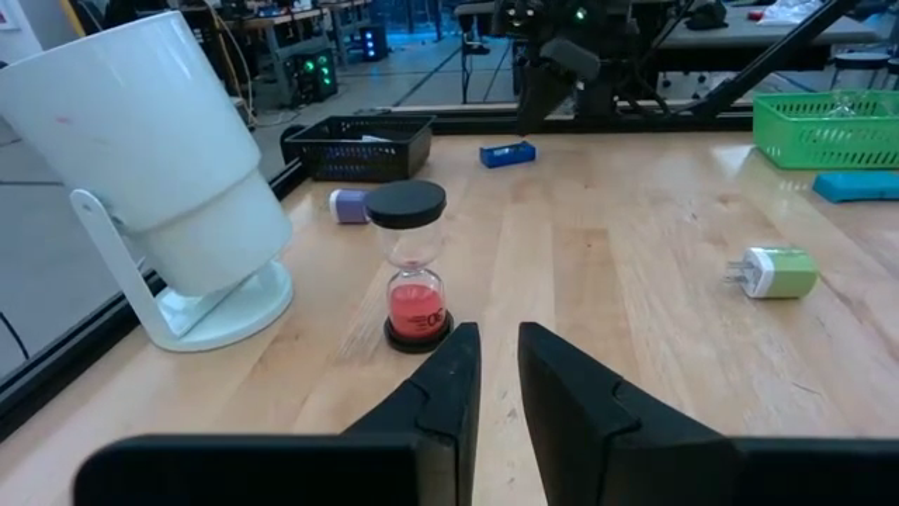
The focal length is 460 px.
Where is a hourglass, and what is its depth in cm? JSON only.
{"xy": [403, 205], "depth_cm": 23.9}
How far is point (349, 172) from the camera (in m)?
0.526
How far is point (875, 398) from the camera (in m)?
0.231
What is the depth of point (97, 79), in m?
0.215
